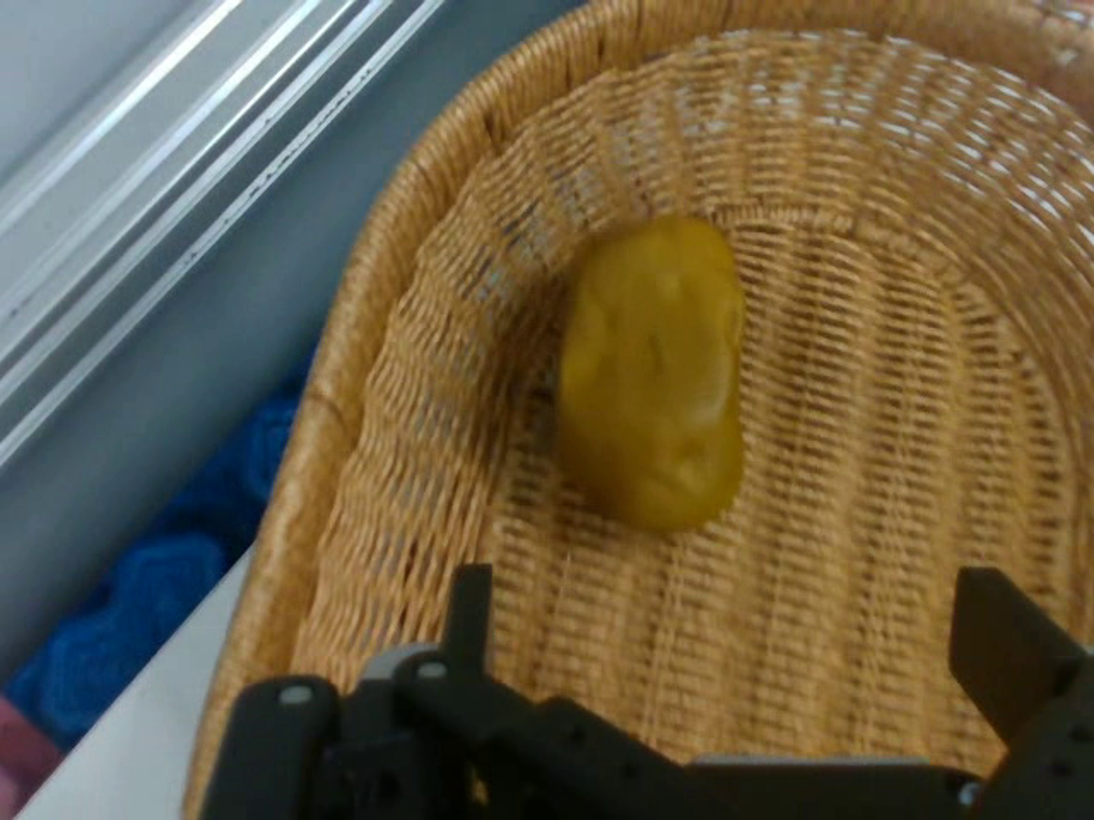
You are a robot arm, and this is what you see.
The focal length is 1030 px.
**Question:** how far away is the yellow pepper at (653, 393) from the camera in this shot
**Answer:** 277 mm

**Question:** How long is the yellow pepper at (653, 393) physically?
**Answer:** 89 mm

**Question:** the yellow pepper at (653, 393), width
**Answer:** 49 mm

